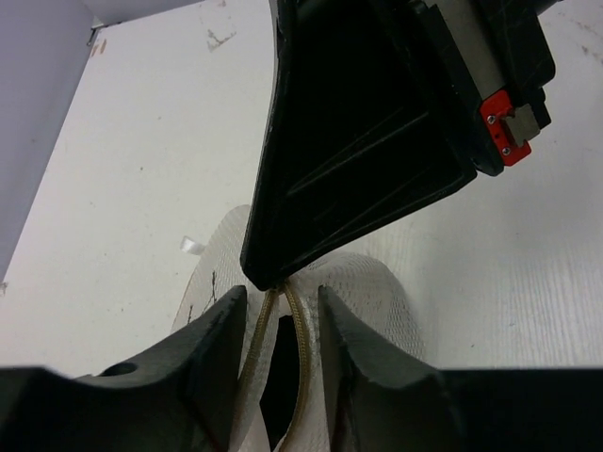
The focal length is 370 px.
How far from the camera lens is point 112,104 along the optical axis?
21.16 inches

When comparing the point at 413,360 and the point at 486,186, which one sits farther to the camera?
the point at 486,186

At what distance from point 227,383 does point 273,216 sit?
5.2cm

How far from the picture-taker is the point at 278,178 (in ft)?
0.377

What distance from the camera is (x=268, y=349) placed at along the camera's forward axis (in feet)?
0.446

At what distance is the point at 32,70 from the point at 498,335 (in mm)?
711

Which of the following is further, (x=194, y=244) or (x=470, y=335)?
(x=194, y=244)

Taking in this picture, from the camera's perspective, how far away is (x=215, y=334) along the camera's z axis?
9.3 centimetres

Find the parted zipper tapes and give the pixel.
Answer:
(301, 339)

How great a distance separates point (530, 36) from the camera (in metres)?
0.083

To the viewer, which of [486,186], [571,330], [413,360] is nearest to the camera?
[413,360]

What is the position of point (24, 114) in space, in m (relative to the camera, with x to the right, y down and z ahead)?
(-0.426, -0.172, 0.545)

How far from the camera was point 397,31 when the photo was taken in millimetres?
88

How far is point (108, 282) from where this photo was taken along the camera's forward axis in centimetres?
41.9

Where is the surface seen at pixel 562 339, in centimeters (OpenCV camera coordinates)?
(18.2, 7.9, 25.8)

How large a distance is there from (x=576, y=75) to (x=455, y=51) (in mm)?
326

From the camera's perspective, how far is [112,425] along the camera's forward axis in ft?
0.141

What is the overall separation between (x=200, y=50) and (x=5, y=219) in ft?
1.202
